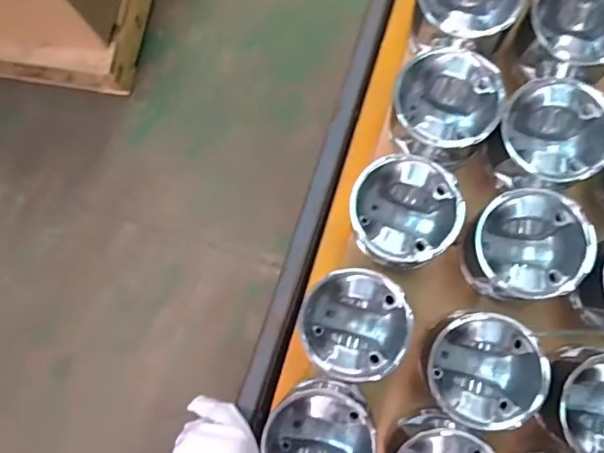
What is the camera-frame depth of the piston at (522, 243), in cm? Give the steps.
Edge pixels: (464, 243), (597, 243)
Actual span parallel to the image plane ≈ 11.7 cm
Apparent span = 597 − 464 = 133 px
Focal length ≈ 510 px
Distance = focal length × actual span / apparent span = 510 × 11.7 / 133 = 44.9 cm
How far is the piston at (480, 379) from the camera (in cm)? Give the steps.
Edge pixels: (424, 374), (551, 374)
Actual span parallel to the image plane ≈ 11.1 cm
Apparent span = 551 − 424 = 127 px
Distance = focal length × actual span / apparent span = 510 × 11.1 / 127 = 44.6 cm
